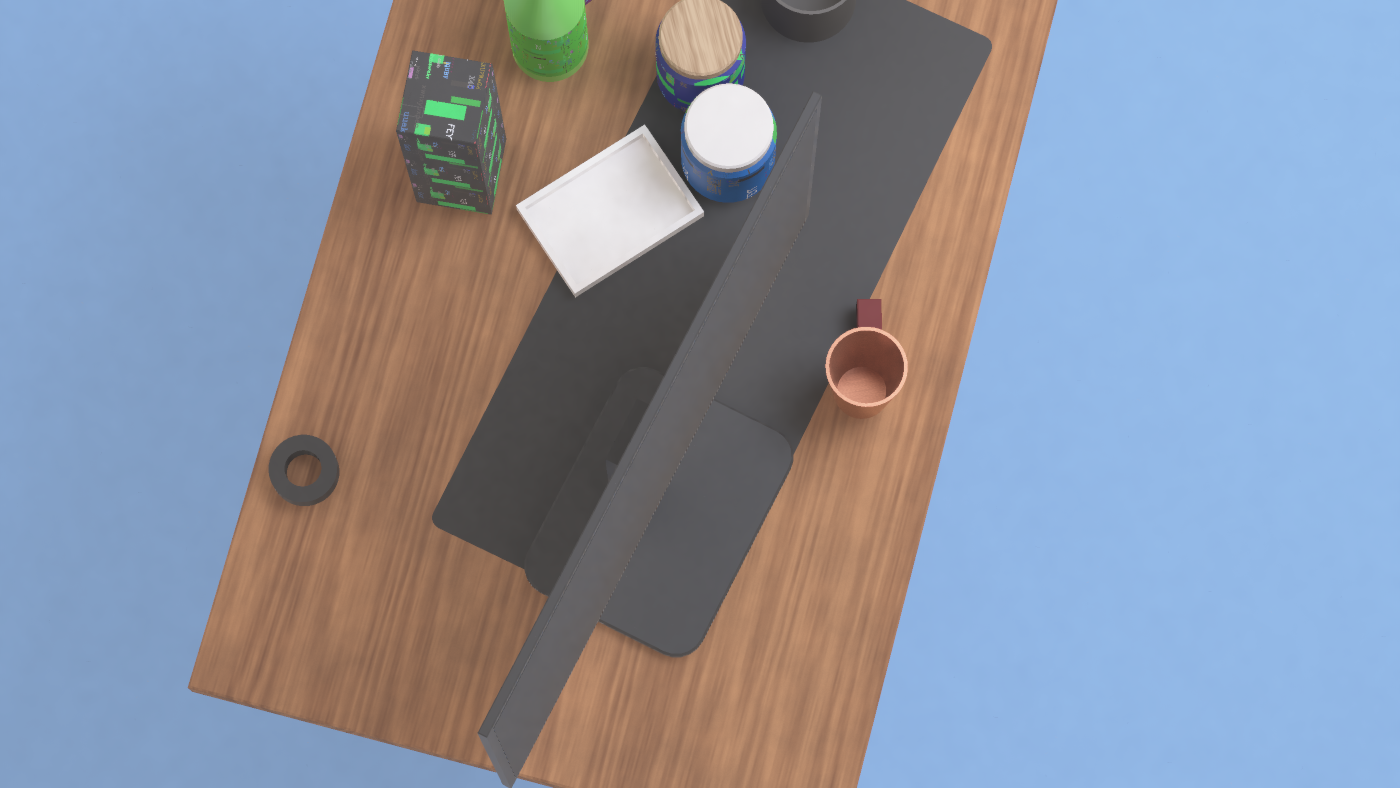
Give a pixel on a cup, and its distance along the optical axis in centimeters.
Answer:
(865, 371), 306.5 centimeters

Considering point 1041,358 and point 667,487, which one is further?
point 1041,358

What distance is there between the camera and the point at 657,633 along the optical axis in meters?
3.01

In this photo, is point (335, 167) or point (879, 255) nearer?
point (879, 255)

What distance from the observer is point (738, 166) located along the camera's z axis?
9.858ft

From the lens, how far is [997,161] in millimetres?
3112

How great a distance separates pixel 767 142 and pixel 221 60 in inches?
43.33

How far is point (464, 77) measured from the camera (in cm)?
290.2

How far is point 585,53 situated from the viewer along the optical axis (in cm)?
312.0

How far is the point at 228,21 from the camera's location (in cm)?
393.2

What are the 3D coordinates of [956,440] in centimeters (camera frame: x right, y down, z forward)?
(28.0, 5.1, 382.6)

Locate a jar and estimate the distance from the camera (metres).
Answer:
[728,143], 3.008 metres

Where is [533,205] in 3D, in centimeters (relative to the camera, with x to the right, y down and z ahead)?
(-14.7, -16.7, 309.9)

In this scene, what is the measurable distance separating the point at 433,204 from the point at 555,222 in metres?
0.11

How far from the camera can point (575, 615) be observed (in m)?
2.75

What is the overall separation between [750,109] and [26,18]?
1.23 meters

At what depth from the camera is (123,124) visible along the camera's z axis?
12.813 ft

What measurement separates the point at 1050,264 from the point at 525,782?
0.81m
